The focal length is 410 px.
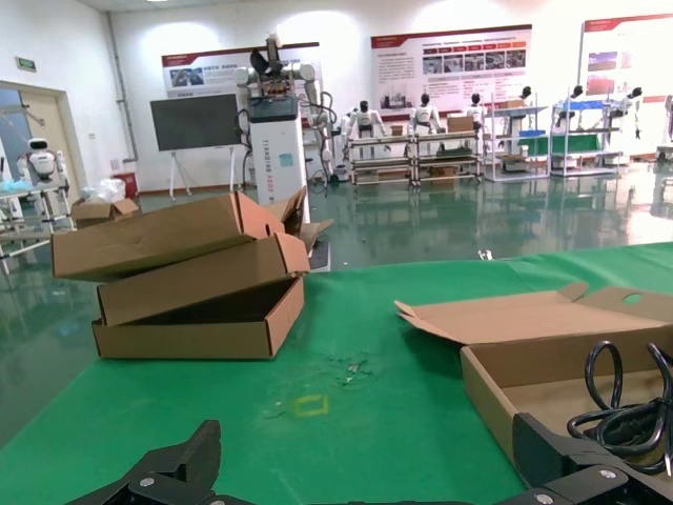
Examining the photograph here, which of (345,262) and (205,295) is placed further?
(345,262)

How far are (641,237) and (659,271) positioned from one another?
3223mm

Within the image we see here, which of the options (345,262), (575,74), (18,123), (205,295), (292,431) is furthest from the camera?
(575,74)

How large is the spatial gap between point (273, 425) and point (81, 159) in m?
6.69

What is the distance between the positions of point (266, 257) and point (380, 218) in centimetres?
387.7

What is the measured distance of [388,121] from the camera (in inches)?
253.47

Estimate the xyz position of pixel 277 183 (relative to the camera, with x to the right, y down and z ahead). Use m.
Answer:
(-0.372, -0.440, 2.723)

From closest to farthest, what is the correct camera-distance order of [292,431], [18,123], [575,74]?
[292,431] → [18,123] → [575,74]

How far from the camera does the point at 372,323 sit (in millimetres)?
612

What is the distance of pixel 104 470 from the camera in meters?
0.38

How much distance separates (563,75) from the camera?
6178 millimetres

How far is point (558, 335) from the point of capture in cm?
43.4

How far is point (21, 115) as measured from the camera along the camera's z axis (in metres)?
5.08

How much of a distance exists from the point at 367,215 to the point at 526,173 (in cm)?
280.9

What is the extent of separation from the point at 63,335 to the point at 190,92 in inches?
189.48

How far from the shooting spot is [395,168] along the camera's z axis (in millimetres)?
5915

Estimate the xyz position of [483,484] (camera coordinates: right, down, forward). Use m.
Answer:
(0.121, 0.189, 0.329)

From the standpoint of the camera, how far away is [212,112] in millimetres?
6196

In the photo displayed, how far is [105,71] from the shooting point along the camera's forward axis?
20.605 ft

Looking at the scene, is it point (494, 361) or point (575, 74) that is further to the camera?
point (575, 74)

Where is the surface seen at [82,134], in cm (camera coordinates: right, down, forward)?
(-361.0, -167.2, 587.4)

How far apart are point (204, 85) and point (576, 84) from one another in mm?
5628

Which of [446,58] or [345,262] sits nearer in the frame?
[345,262]
